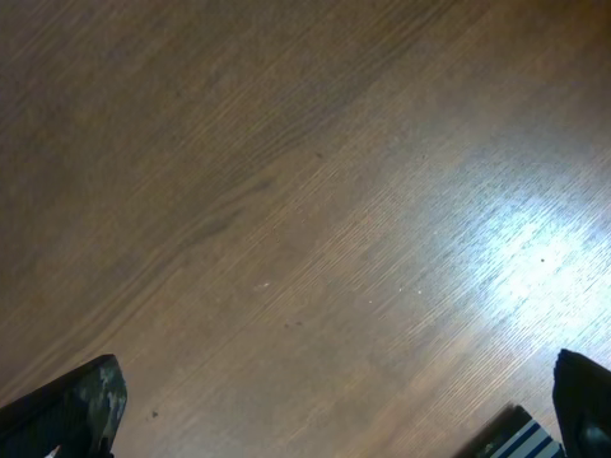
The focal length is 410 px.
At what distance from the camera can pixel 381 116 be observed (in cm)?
34.0

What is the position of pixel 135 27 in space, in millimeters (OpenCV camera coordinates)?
(-131, -156, 322)

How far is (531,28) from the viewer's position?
1.101ft

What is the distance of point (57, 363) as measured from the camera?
0.358 m

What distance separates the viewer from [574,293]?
1.224 feet

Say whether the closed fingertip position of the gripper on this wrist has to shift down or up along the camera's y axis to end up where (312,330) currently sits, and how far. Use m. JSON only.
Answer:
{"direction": "down", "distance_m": 0.055}

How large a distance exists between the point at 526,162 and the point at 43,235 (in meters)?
0.410

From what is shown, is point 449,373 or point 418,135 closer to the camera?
point 418,135

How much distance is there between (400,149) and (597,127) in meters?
0.179

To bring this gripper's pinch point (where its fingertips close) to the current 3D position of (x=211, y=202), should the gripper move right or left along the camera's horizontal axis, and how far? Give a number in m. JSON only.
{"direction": "left", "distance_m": 0.081}

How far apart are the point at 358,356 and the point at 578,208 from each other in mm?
241

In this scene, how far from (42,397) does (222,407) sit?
1.077 feet

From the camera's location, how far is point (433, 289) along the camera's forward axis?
36.5 cm

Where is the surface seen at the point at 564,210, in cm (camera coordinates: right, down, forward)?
(23.4, -1.7, 36.0)

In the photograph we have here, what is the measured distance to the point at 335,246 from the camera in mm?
355

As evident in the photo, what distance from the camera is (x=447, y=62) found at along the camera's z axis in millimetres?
336

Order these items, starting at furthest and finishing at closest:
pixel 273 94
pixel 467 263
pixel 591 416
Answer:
pixel 467 263 > pixel 273 94 > pixel 591 416

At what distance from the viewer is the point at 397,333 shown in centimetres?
37.0

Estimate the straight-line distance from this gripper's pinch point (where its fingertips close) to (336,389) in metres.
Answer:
0.302

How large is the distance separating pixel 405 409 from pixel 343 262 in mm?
154

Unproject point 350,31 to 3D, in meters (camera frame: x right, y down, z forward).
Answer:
(0.037, -0.159, 0.329)

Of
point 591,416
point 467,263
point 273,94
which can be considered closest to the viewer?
point 591,416

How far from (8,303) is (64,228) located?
7.9 cm

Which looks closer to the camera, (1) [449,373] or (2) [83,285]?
(2) [83,285]

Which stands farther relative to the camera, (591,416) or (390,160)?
(390,160)

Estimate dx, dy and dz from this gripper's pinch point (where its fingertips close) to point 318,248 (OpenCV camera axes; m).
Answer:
(0.008, -0.018, 0.260)

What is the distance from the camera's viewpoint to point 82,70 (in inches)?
12.78
